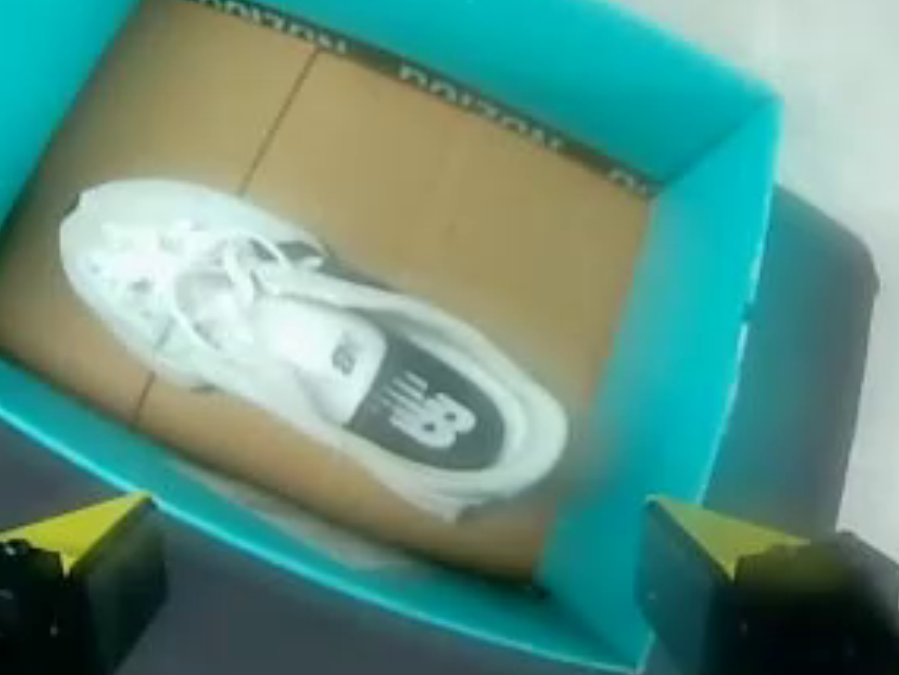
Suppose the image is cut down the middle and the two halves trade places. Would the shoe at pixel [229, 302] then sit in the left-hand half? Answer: no
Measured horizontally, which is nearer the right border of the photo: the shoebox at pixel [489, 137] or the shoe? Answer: the shoebox
